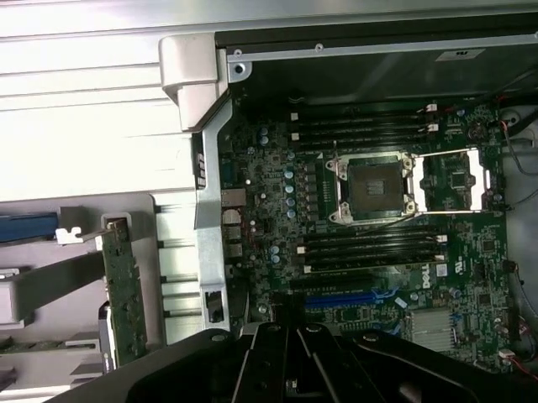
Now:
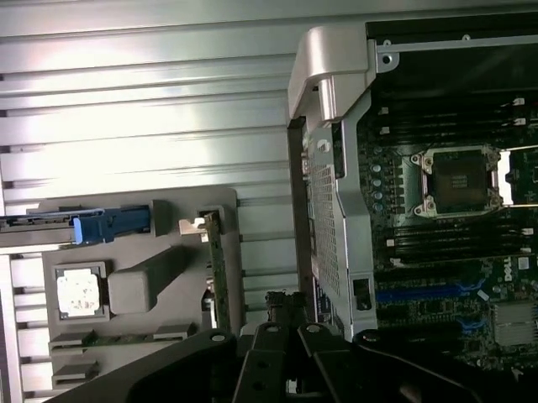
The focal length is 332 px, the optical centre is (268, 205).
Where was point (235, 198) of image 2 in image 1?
[153, 205]
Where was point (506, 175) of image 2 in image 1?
[421, 182]
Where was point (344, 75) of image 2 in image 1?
[194, 86]
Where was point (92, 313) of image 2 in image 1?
[6, 320]
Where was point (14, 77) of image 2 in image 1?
out of view
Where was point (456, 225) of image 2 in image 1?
[372, 232]
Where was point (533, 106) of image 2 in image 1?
[447, 112]
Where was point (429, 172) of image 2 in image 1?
[344, 178]
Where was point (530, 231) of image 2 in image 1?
[444, 238]
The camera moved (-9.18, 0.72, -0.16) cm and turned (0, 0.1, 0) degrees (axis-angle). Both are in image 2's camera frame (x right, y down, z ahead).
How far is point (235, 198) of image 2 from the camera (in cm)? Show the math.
Match in image 1: (153, 205)
Lens distortion: small
With the camera's turn undone = (153, 205) rotated by (0, -0.1, 0) degrees = (152, 205)
Parallax in x = 152 - 235 = -83 px
Pixels from centre = 152 - 268 = -116 px
Depth = (focal length × move right - pixels from centre × move ahead) / parallax = (332 × (-9.18) - (-116) × (-0.16)) / (-83) = (-3047.76 - 18.56) / (-83) = -3066.32 / (-83) = 36.9 cm
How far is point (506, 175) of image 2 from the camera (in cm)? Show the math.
Match in image 1: (421, 182)
Lens distortion: small
With the camera's turn undone = (421, 182) rotated by (0, -0.1, 0) degrees = (420, 182)
Parallax in x = 420 - 506 = -86 px
Pixels from centre = 420 - 268 = 152 px
Depth = (focal length × move right - pixels from centre × move ahead) / parallax = (332 × (-9.18) - 152 × (-0.16)) / (-86) = (-3047.76 - (-24.32)) / (-86) = -3023.44 / (-86) = 35.2 cm
